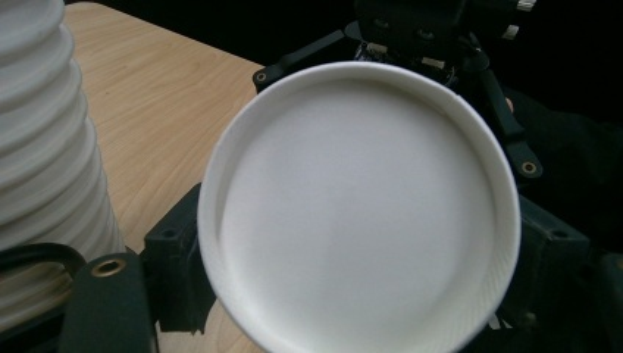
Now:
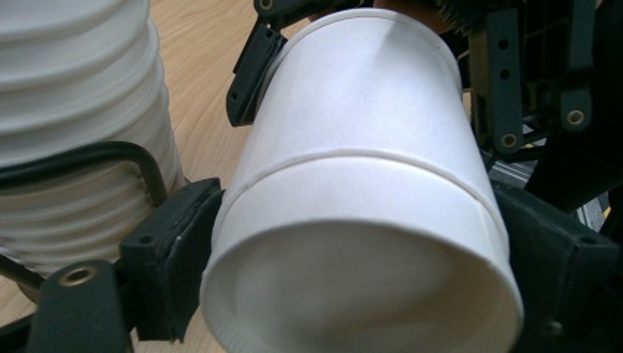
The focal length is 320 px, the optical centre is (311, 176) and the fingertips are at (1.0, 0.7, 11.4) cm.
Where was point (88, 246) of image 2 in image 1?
out of view
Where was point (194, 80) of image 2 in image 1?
[157, 149]
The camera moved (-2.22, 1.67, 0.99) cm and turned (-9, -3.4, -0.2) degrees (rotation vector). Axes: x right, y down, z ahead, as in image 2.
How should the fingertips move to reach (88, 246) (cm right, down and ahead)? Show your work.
Match in image 1: out of view, so can't triangulate
Depth ≈ 13.4 cm
Right of the camera = (x − centre x) × depth ÷ focal length = (88 − 311) × 13.4 ÷ 320 = -9.3 cm
Down from the camera = (y − centre y) × depth ÷ focal length = (246 − 176) × 13.4 ÷ 320 = 2.9 cm
From the fingertips = (right, down, depth) − fingertips = (-9.3, 2.9, 13.4) − (1.0, 0.7, 11.4) = (-10.3, 2.2, 2.0) cm
Is that point where the fingertips would close? no
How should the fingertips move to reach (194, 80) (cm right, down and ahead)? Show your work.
Match in image 1: (157, 149)
Lens distortion: small
With the camera's turn undone = (157, 149) rotated by (9, 3.4, 0.2) degrees = (176, 98)
Disparity in x = 176 − 194 = -18 px
Pixels from centre = 176 − 311 = -135 px
Depth = (focal length × move right − pixels from centre × move ahead) ÷ disparity = (320 × (-2.22) − (-135) × 0.99) ÷ (-18) = (-710.4 − (-133.65)) ÷ (-18) = -576.75 ÷ (-18) = 32.0 cm
Right of the camera = (x − centre x) × depth ÷ focal length = (194 − 311) × 32.0 ÷ 320 = -11.7 cm
Down from the camera = (y − centre y) × depth ÷ focal length = (80 − 176) × 32.0 ÷ 320 = -9.6 cm
From the fingertips = (right, down, depth) − fingertips = (-11.7, -9.6, 32.0) − (1.0, 0.7, 11.4) = (-12.7, -10.3, 20.6) cm
Is that point where the fingertips would close? no
